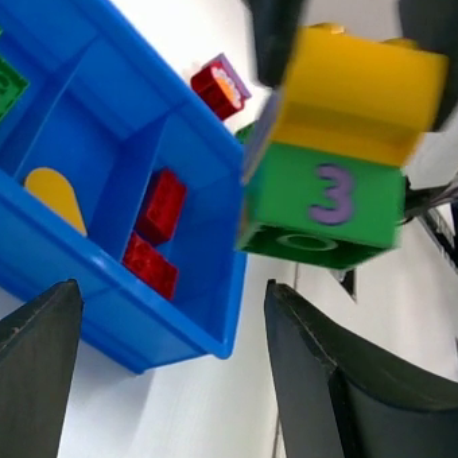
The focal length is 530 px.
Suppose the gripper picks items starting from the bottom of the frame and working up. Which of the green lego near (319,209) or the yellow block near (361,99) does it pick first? The green lego.
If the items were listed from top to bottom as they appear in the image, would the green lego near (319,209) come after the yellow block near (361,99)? Yes.
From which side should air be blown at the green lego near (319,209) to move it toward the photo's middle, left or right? Right.
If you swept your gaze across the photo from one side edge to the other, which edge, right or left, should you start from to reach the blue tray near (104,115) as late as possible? Right.
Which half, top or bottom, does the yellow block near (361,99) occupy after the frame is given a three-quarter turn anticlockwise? Bottom.
